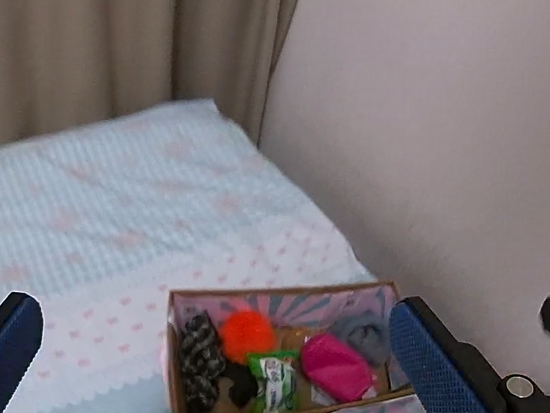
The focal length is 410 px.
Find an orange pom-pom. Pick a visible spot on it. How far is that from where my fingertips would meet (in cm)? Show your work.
Where the fingertips would meet: at (217, 294), depth ≈ 13.1 cm
Orange pom-pom: at (248, 331), depth ≈ 51.2 cm
Forward = object depth − fingertip depth = 51.2 − 13.1 = 38.1 cm
Right of the fingertips ≈ 4.0 cm
Down from the fingertips ≈ 15.2 cm
Distance = √(forward² + right² + down²) = √(38.1² + 4.0² + 15.2²) = 41.2 cm
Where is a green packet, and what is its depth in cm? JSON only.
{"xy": [274, 367], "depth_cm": 48.2}
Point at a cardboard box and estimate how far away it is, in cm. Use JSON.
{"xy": [300, 309], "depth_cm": 53.9}
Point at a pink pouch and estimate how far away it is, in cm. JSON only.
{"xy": [334, 364], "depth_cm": 46.9}
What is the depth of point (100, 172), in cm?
78.5
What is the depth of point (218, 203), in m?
0.785
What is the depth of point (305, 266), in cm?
69.3
